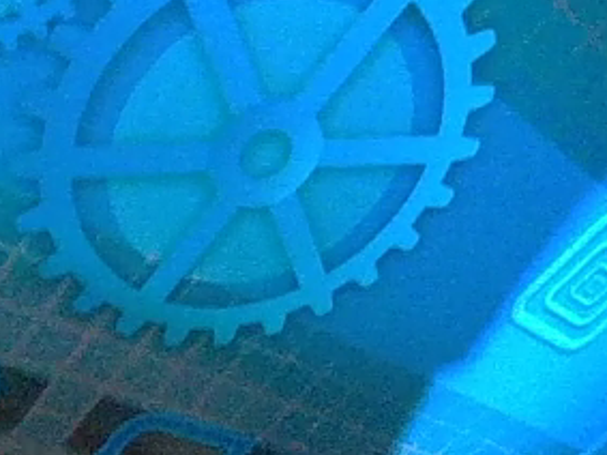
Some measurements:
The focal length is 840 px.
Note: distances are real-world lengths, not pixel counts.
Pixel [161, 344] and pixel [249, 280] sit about 0.07 m from each other.
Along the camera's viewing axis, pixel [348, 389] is 0.65 m out.
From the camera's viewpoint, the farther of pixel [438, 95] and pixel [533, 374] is pixel [533, 374].
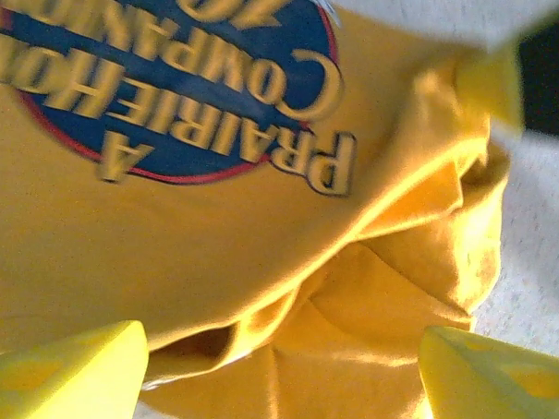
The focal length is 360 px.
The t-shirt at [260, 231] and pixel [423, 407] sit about 0.11 m from each other.
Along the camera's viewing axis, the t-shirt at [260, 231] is 0.15 m out.
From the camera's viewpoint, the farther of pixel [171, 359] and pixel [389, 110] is pixel [389, 110].
